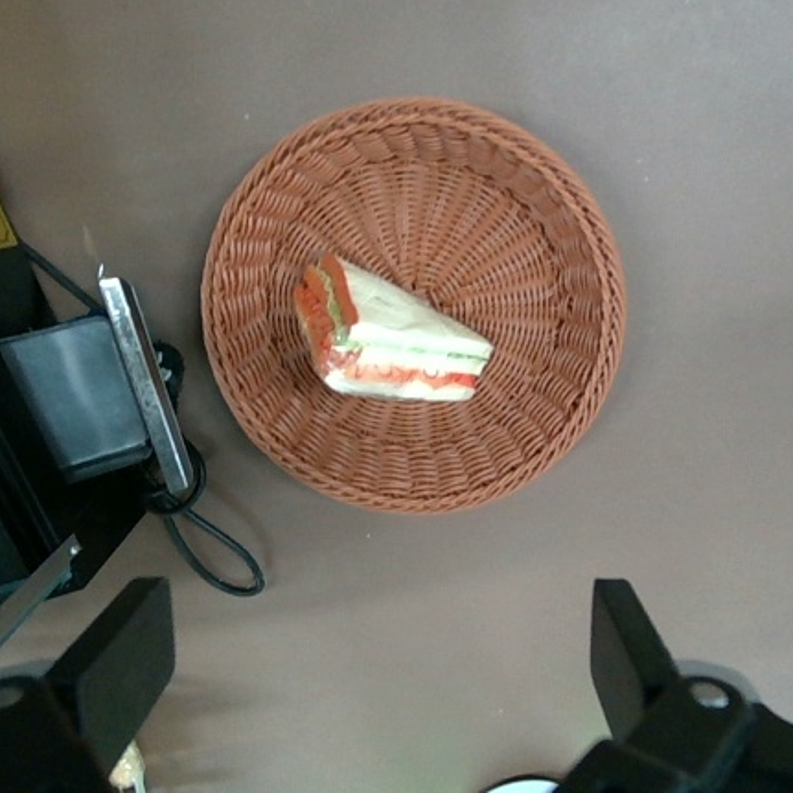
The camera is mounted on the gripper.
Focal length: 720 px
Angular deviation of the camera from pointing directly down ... 18°
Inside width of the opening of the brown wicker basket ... 28 cm
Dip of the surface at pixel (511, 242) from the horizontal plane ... 6°
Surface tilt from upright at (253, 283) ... 30°
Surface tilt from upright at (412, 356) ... 44°
